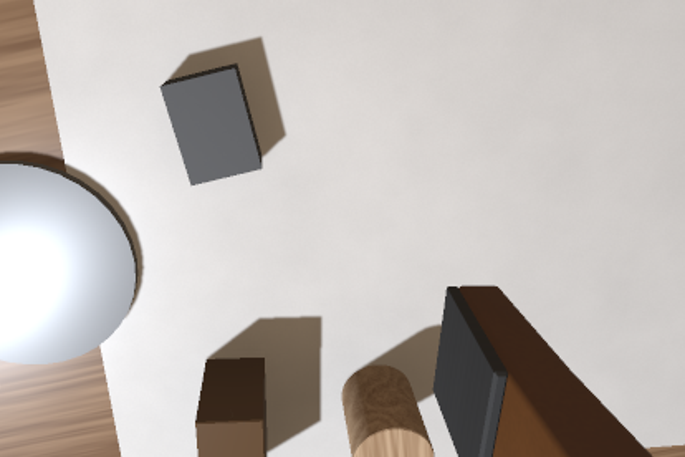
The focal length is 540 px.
**If you want to line up with the block at pixel (212, 125), is it a left or a right move? Reply in plain English.**
To reach the block at pixel (212, 125), the hand has to go left.

**Based on this wrist cam shot, is the spot at pixel (613, 27) left of where the TCP is now?**
No.

**How far away from the fingertips is the cylinder at pixel (386, 424)? Reply in plain English.**
The gap from the gripper tips to the cylinder at pixel (386, 424) is around 129 millimetres.

